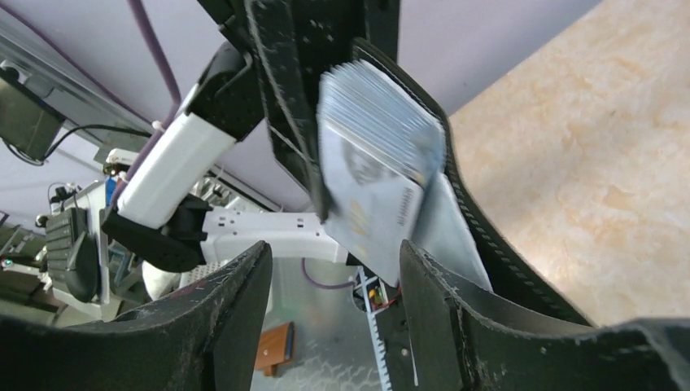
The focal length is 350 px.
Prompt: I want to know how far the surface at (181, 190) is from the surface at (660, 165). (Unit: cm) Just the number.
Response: 55

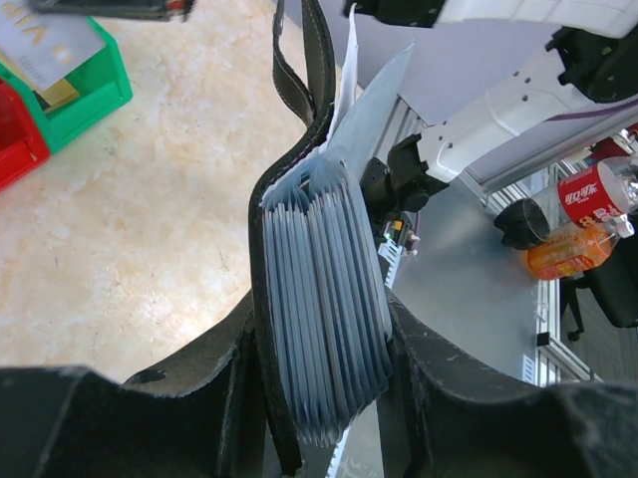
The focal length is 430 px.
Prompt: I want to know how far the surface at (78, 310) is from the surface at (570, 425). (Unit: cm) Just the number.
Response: 45

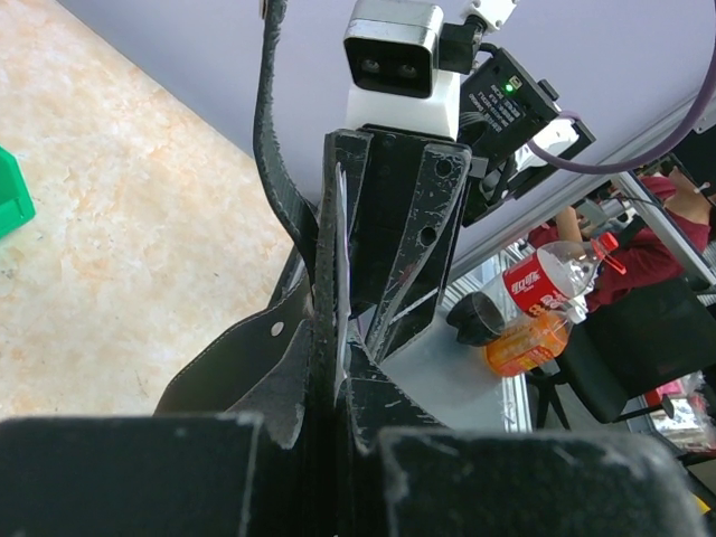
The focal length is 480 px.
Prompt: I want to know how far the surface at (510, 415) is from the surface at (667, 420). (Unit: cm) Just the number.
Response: 305

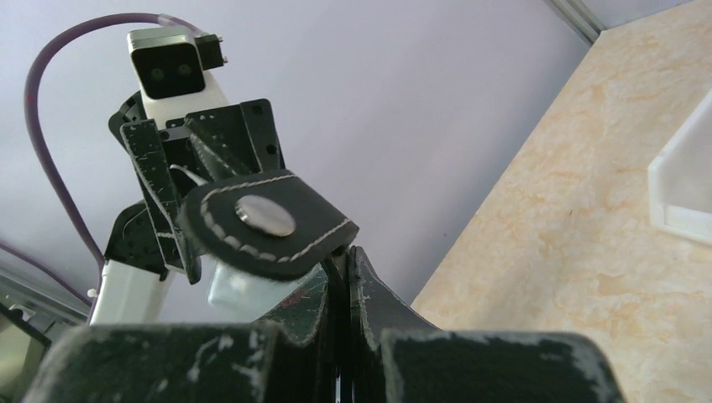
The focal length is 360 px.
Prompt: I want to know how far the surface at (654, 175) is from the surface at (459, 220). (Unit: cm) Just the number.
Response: 43

